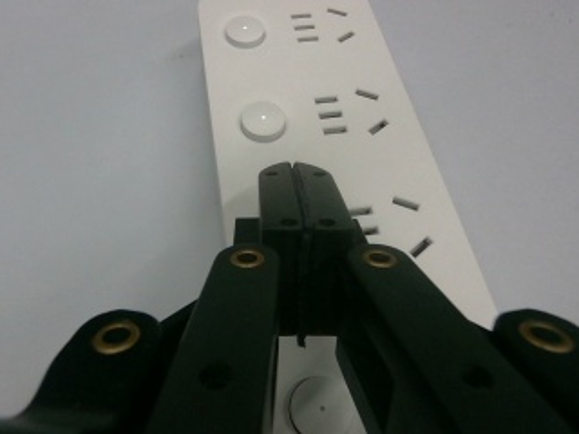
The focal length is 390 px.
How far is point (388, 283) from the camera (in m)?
0.069
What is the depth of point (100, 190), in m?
0.150
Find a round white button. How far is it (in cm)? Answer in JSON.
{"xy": [263, 118], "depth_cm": 12.9}
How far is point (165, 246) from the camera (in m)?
0.140
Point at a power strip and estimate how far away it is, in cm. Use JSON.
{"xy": [310, 103], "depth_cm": 13.5}
